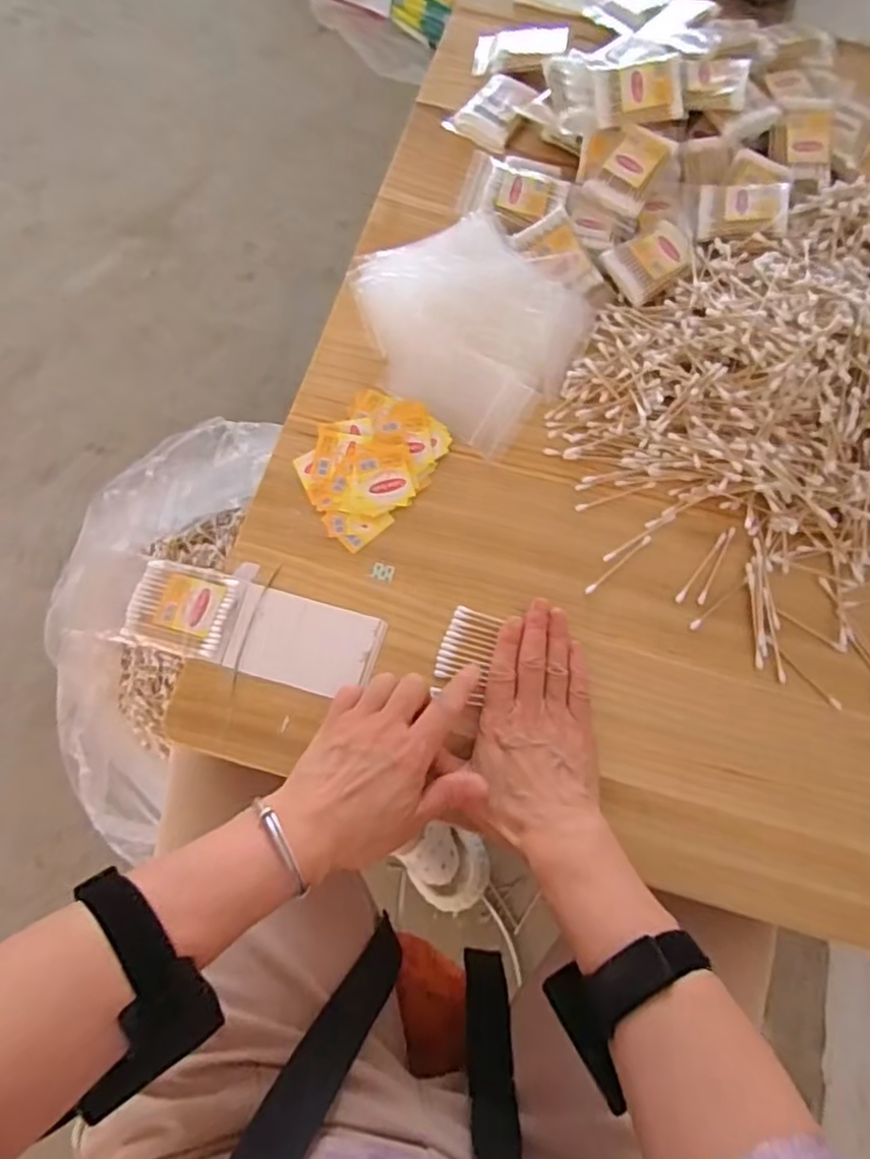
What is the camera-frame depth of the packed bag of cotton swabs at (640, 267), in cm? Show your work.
Opposite edges: (614, 285), (686, 234)
Actual span parallel to the image plane ≈ 7.6 cm
Span in pixels = √((686 − 614)² + (285 − 234)²) = 88 px
Focal length ≈ 640 px
Distance = focal length × actual span / span in pixels = 640 × 7.6 / 88 = 55.3 cm
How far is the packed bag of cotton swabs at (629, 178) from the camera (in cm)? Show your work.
Opposite edges: (651, 130), (605, 207)
Actual span parallel to the image plane ≈ 8.0 cm
Span in pixels = √((651 − 605)² + (207 − 130)²) = 90 px
Distance = focal length × actual span / span in pixels = 640 × 8.0 / 90 = 56.9 cm
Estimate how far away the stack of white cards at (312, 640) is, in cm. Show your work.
Opposite edges: (233, 625), (374, 665)
Actual span parallel to the image plane ≈ 10.6 cm
Span in pixels = √((374 − 233)² + (665 − 625)²) = 147 px
Distance = focal length × actual span / span in pixels = 640 × 10.6 / 147 = 46.1 cm
